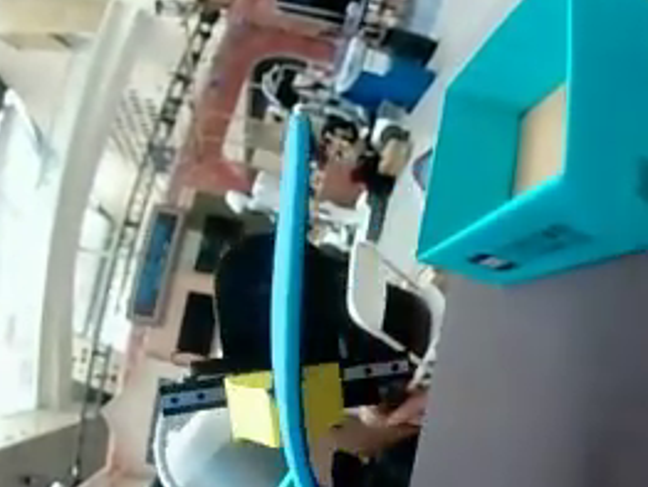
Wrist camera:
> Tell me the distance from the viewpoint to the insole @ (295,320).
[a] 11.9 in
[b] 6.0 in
[b]
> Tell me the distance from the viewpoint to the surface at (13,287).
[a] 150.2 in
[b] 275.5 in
[b]
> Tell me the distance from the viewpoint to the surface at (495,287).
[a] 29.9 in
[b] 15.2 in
[a]
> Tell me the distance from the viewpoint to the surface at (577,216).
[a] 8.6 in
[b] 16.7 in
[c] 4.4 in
[b]
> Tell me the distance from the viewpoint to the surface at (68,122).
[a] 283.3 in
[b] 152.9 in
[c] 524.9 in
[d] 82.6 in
[a]
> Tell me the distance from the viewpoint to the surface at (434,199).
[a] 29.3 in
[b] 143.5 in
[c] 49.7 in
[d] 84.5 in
[a]
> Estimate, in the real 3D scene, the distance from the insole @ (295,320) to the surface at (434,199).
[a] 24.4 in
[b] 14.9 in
[a]
